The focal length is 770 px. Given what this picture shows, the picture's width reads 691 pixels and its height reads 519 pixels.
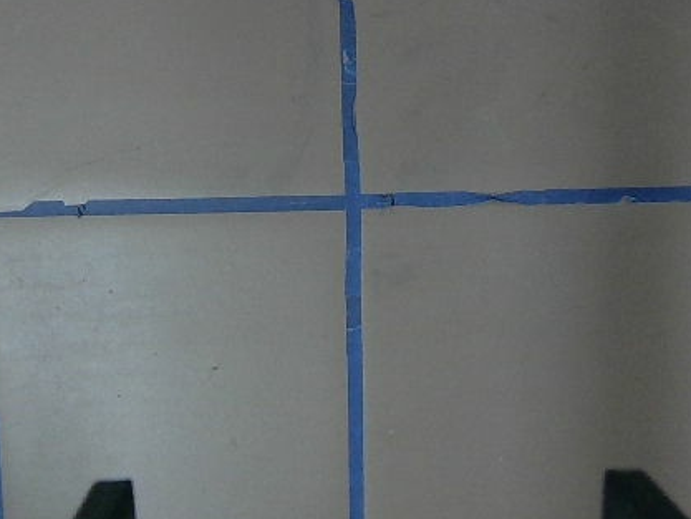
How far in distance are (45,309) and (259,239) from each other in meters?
0.152

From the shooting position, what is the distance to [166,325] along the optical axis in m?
0.515

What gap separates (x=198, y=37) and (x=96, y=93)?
0.250 ft

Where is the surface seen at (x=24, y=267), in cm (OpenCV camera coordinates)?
(-21.5, 0.6, 50.7)

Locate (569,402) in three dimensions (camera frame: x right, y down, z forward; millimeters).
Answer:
(149, 95, 530)

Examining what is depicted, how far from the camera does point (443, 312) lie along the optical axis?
0.520 meters

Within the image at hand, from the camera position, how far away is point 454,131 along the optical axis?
1.653ft

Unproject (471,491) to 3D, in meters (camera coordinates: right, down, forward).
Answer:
(0.085, 0.157, 0.537)

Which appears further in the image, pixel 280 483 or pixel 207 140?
pixel 280 483

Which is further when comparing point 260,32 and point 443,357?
point 443,357

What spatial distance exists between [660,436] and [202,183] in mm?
350

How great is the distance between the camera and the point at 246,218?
19.97 inches

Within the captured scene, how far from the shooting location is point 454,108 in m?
0.502

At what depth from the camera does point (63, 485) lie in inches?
20.78

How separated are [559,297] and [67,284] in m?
0.328

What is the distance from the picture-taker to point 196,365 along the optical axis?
520 millimetres

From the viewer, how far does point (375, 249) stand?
20.18 inches

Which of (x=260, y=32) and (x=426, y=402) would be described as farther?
(x=426, y=402)

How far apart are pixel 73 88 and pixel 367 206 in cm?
20.8

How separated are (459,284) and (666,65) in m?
0.194

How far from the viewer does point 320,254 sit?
51.2cm
